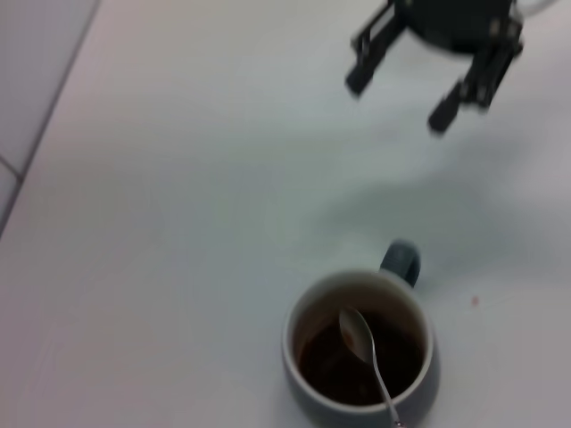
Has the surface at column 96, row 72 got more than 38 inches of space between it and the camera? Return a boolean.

False

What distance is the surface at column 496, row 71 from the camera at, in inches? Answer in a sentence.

From the viewpoint of this photo, the surface at column 496, row 71 is 12.6 inches away.

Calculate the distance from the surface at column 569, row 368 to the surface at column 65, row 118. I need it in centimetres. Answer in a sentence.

From the surface at column 569, row 368 to the surface at column 65, row 118 it is 47.2 centimetres.

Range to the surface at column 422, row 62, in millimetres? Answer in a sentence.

The camera is separated from the surface at column 422, row 62 by 488 millimetres.

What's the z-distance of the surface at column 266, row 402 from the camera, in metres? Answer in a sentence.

Along the camera's viewing axis, the surface at column 266, row 402 is 0.364 metres out.

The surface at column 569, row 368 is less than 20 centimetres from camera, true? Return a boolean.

False

